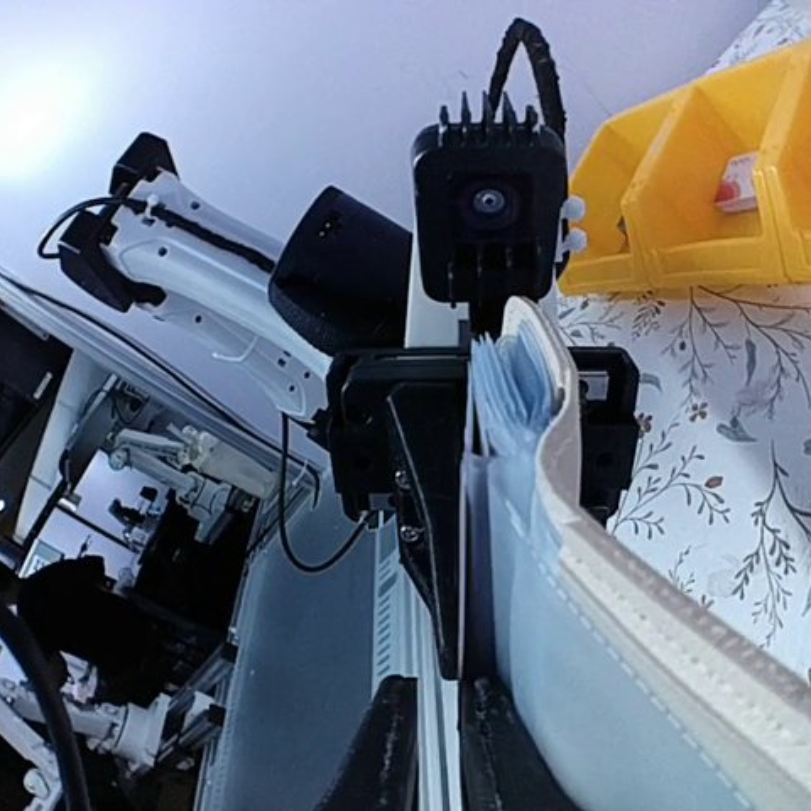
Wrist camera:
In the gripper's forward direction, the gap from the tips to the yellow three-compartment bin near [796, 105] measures 0.24 m.
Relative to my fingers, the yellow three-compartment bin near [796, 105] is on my right.
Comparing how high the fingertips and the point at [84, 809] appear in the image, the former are higher.
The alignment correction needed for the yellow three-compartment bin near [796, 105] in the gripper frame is 0.21 m to the right and 0.13 m up.
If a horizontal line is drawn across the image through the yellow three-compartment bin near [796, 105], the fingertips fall below it.
